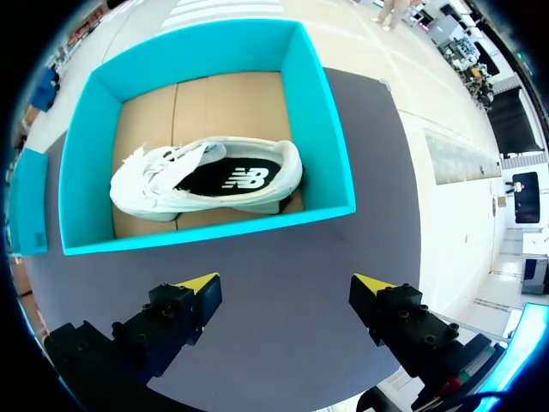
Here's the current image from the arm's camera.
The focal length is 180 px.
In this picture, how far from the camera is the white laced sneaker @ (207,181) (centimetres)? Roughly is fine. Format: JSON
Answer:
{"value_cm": 21}
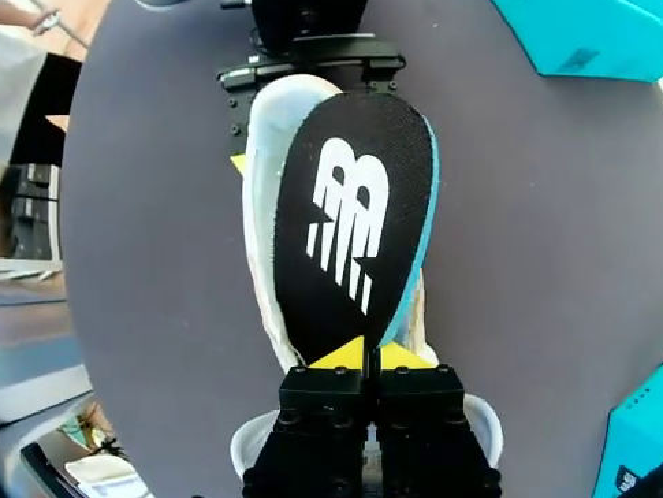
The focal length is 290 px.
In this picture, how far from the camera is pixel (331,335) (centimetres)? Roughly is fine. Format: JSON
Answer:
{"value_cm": 12}
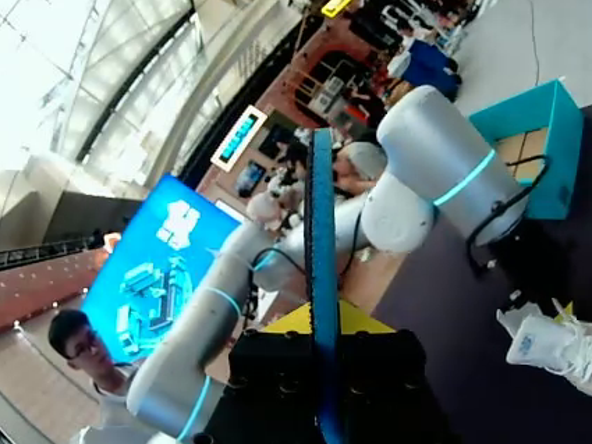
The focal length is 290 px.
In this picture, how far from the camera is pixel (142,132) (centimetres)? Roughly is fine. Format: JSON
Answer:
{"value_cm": 569}
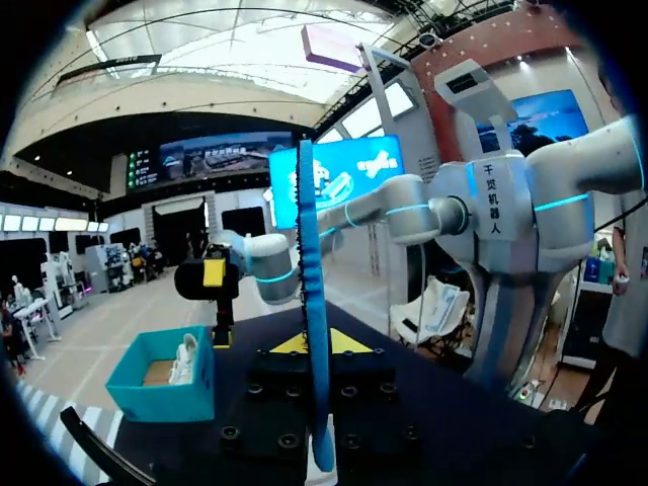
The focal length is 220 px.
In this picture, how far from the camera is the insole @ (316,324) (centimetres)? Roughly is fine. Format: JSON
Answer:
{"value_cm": 8}
